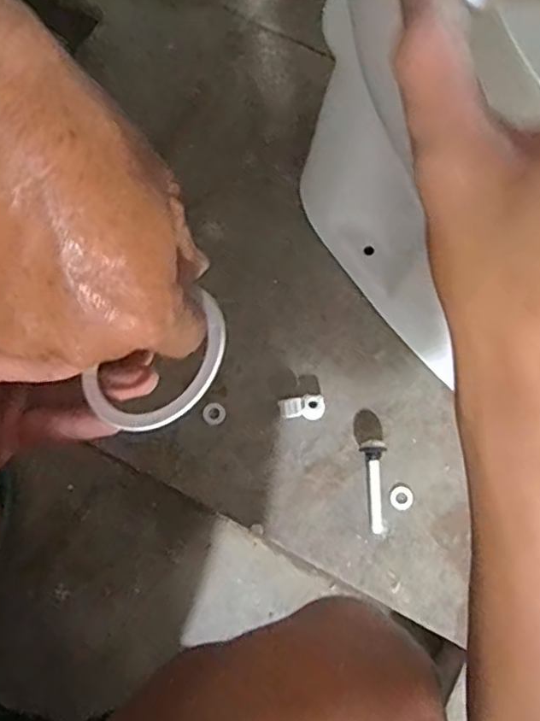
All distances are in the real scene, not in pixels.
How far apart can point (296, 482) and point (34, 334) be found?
381 millimetres

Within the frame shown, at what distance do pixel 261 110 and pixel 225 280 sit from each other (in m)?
0.203

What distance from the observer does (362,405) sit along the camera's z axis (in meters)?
0.589

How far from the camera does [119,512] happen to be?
2.137ft

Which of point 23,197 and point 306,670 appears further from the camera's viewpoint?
point 306,670

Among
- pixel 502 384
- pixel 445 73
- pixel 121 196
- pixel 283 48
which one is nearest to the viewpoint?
pixel 445 73

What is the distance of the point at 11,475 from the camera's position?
0.645 meters

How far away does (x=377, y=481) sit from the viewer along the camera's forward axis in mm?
561

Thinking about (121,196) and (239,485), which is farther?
(239,485)

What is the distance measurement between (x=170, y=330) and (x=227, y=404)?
363 millimetres

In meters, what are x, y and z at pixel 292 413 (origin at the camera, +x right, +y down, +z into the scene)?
(0.022, 0.050, 0.580)

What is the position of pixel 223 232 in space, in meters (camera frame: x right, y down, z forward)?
(-0.047, -0.130, 0.654)

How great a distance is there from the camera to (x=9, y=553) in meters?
0.633

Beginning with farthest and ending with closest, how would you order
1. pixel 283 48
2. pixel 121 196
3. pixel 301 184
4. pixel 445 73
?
pixel 283 48 > pixel 301 184 > pixel 121 196 > pixel 445 73

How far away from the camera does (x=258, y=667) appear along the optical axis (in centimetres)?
23.9

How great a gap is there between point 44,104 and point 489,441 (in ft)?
0.553

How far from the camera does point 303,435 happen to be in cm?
58.4

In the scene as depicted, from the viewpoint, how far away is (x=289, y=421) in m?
0.588

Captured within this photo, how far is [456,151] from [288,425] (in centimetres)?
44.0

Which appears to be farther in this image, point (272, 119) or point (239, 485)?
point (272, 119)

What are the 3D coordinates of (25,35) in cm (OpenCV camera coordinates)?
(-6.8, -9.1, 18.7)

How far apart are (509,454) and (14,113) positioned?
0.594ft

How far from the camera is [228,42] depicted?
72.1 centimetres
